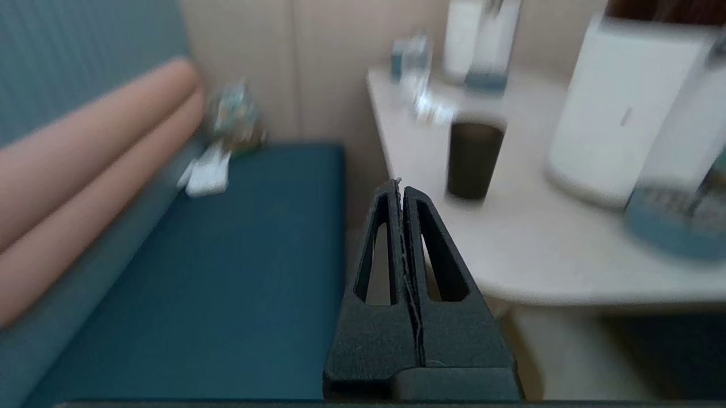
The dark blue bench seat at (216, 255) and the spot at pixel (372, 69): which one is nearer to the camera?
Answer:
The dark blue bench seat at (216, 255).
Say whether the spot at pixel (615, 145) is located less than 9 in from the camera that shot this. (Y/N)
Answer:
N.
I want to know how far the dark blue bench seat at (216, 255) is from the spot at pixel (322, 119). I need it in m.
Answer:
0.790 m.
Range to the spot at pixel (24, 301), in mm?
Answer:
526 mm.
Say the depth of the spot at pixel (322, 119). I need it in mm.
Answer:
1450 mm.
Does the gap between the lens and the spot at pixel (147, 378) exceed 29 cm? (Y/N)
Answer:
Y.
